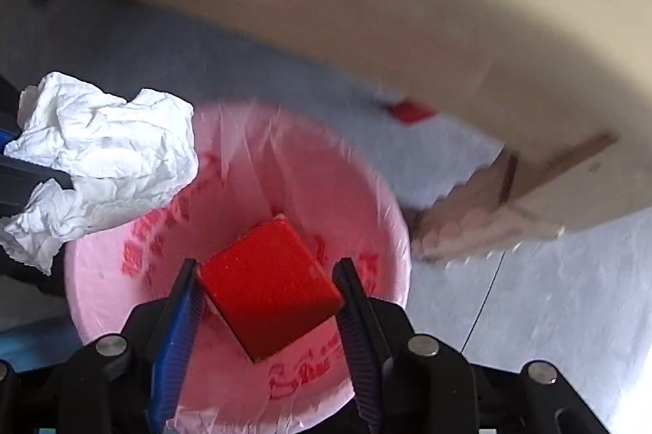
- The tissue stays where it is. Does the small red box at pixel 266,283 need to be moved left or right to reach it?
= left
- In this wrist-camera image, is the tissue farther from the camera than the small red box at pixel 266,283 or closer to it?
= farther
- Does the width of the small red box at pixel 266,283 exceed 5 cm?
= no
